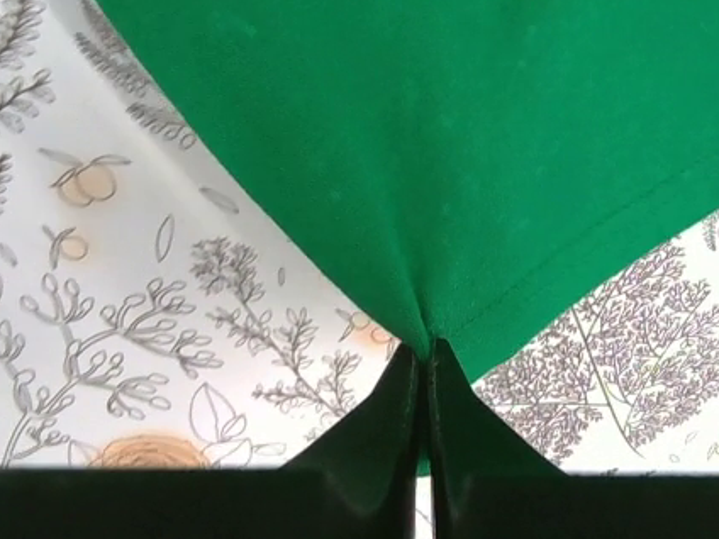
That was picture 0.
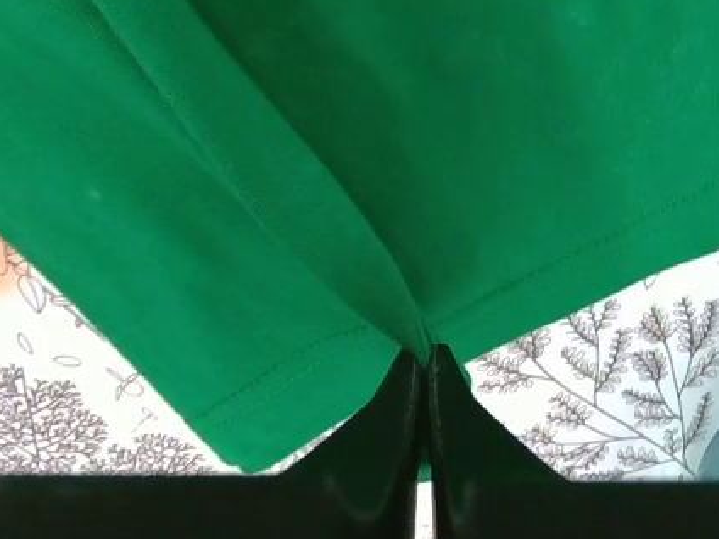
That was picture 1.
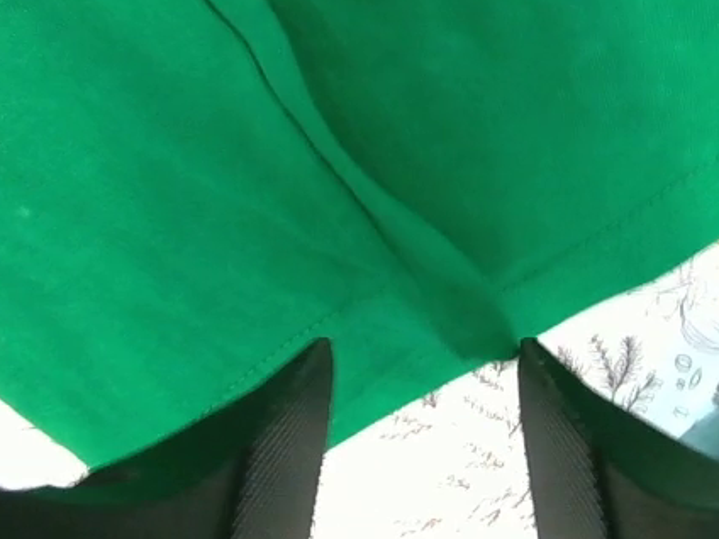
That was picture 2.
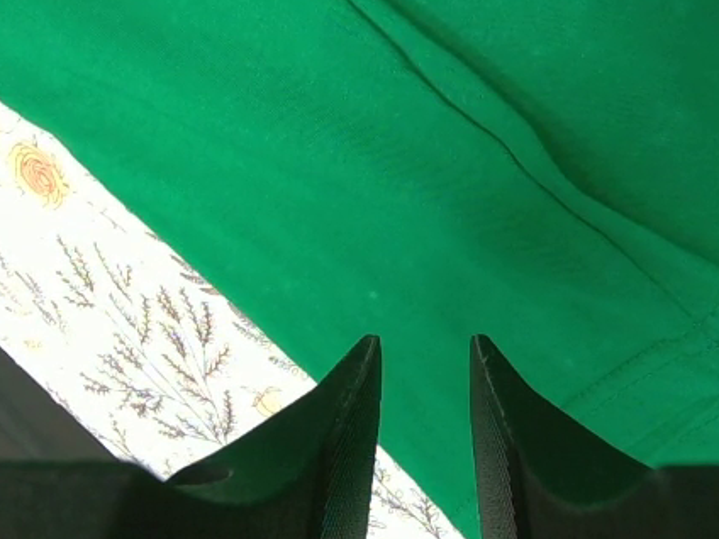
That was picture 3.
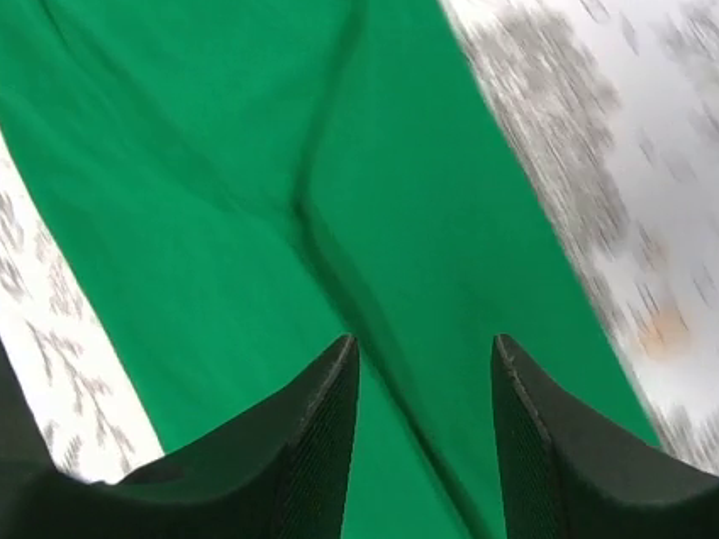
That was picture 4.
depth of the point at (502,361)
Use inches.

4.9 inches

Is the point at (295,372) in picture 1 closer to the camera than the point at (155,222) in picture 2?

no

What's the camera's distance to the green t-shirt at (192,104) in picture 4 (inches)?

10.3 inches

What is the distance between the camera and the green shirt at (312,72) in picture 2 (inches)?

5.6 inches

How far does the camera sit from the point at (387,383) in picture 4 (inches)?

10.3 inches

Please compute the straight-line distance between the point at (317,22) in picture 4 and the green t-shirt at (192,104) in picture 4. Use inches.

2.3 inches

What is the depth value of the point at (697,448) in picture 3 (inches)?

6.8 inches

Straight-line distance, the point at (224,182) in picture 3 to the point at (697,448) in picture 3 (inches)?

6.2 inches

